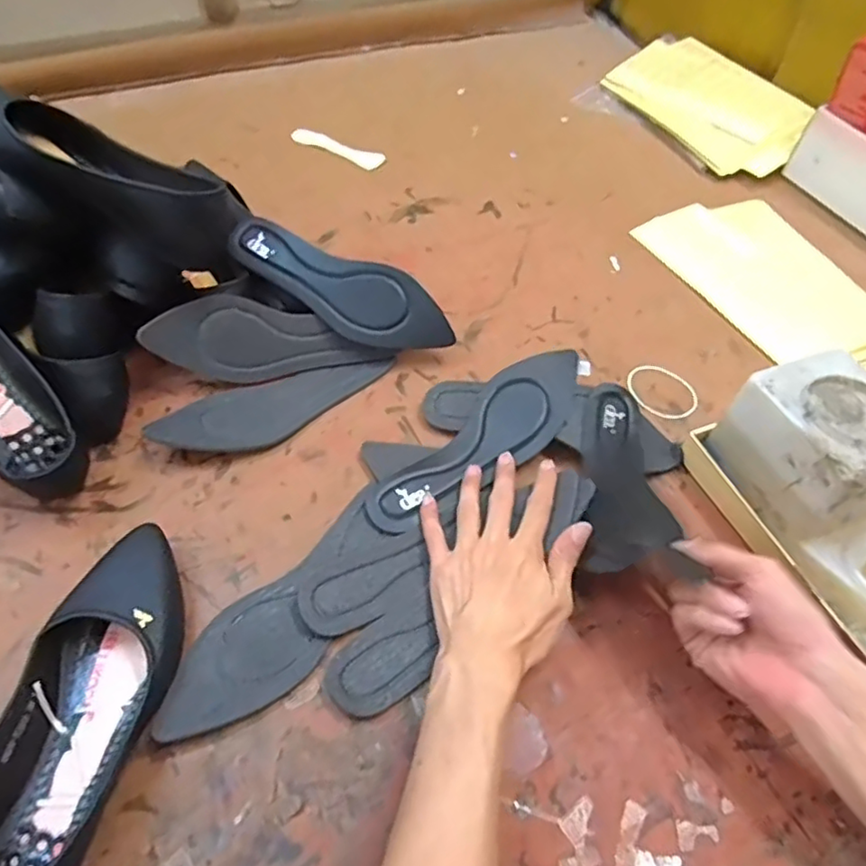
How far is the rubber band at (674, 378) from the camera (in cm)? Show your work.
Endpoints: (628, 372), (693, 413)
Physical span ≈ 7.8 cm
Span in the image = √((693 - 628)² + (413 - 372)²) = 77 px
Focal length ≈ 610 px
Depth = focal length × physical span / span in the image = 610 × 7.8 / 77 = 61.8 cm
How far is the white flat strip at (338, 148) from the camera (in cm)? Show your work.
Endpoints: (291, 135), (382, 164)
Physical span ≈ 13.5 cm
Span in the image = √((382 - 291)² + (164 - 135)²) = 96 px
Depth = focal length × physical span / span in the image = 610 × 13.5 / 96 = 85.8 cm
